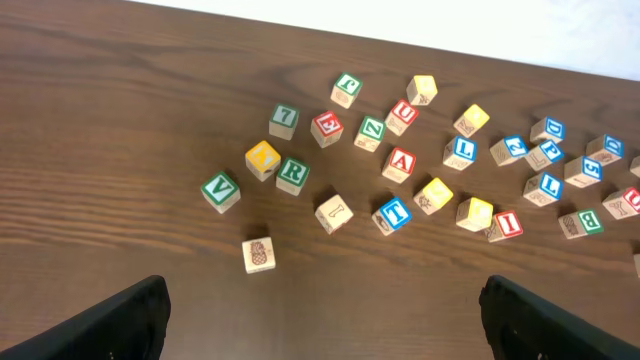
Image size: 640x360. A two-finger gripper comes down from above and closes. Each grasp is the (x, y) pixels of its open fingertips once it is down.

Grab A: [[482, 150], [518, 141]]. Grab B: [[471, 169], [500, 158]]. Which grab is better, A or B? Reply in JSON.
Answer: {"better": "A", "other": "finger_hits_object"}

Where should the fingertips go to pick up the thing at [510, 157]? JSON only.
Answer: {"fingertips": [[498, 137], [511, 170]]}

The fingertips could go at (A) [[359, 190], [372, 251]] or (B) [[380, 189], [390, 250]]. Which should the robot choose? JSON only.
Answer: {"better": "B", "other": "slips"}

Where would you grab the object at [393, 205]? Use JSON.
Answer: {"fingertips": [[364, 236], [408, 198]]}

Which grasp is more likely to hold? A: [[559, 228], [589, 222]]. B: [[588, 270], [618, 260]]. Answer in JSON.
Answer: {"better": "A", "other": "misses"}

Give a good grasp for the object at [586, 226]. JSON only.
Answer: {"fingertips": [[558, 209], [590, 244]]}

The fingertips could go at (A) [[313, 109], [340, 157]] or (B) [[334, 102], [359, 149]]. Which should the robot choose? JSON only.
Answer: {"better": "A", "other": "misses"}

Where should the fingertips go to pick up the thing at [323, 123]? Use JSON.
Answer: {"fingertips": [[300, 146], [347, 121]]}

